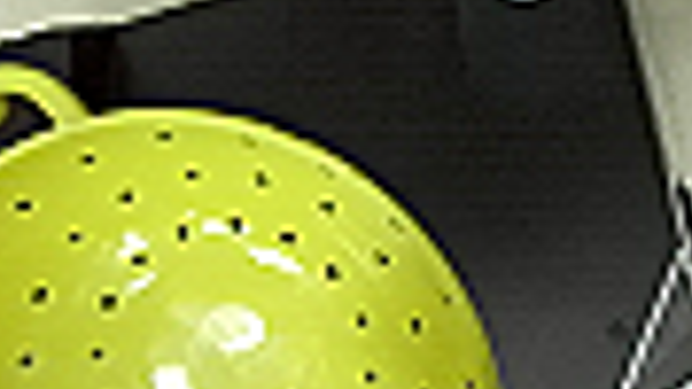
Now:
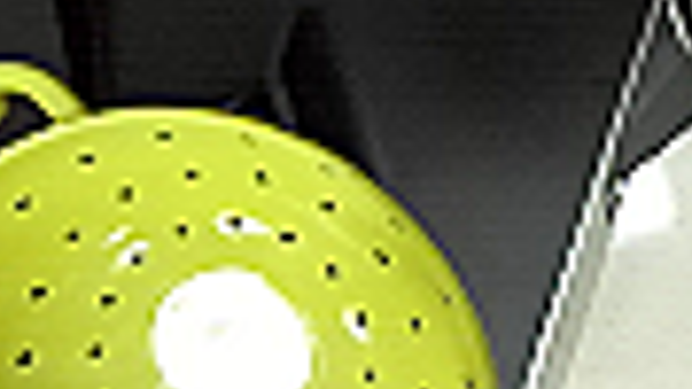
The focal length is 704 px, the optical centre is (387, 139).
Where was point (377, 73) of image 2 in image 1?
hidden
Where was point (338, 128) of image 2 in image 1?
hidden
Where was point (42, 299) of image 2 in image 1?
moved
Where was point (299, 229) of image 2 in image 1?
moved
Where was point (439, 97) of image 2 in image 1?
hidden
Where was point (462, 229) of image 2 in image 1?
out of view
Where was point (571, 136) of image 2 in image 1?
[582, 385]
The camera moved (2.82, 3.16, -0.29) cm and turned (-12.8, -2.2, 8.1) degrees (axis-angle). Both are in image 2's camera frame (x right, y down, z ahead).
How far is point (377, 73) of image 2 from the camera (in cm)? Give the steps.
In image 1: hidden, so can't triangulate
Estimated depth: about 44.0 cm
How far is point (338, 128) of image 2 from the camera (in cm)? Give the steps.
In image 1: hidden, so can't triangulate
Estimated depth: about 44.6 cm
